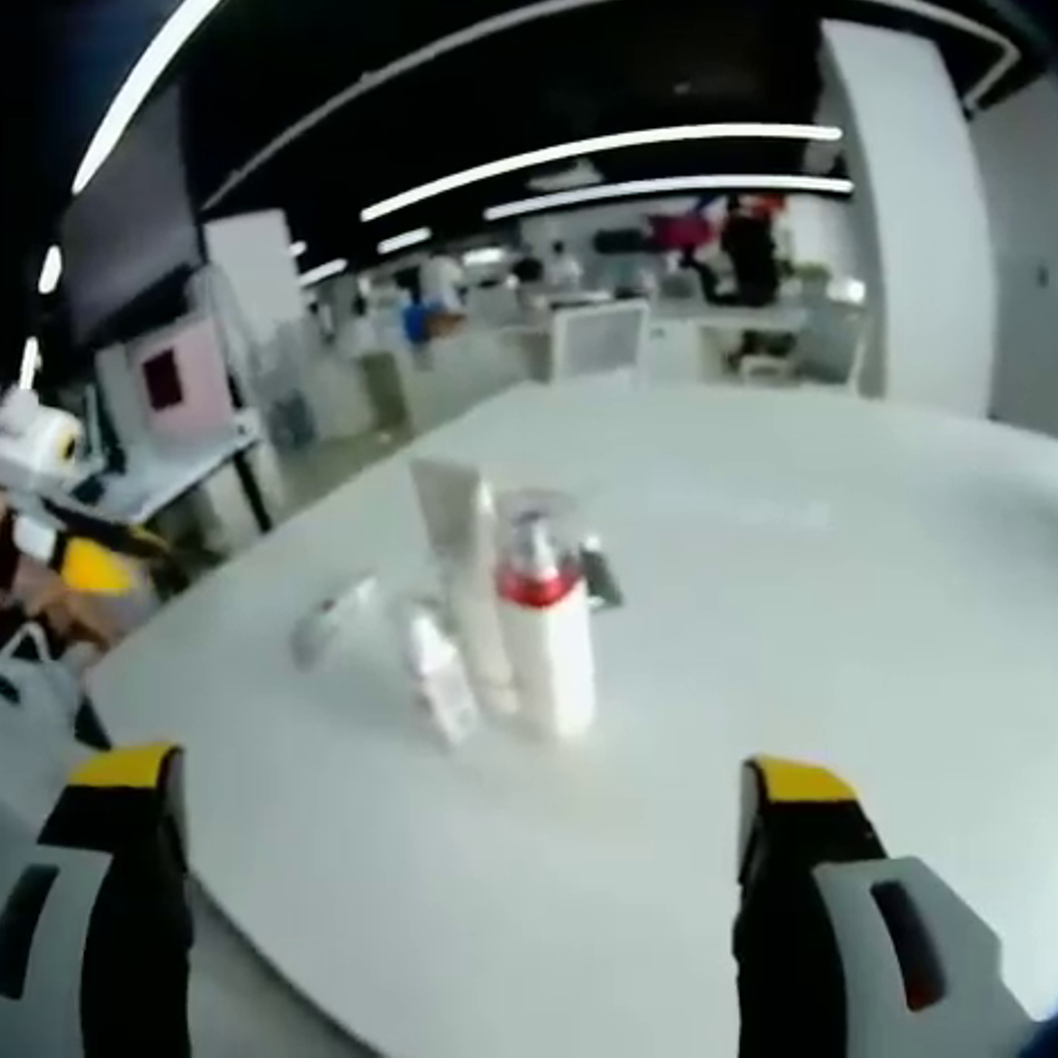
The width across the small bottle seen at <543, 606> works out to 5 cm.
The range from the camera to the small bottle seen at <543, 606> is 24 cm.
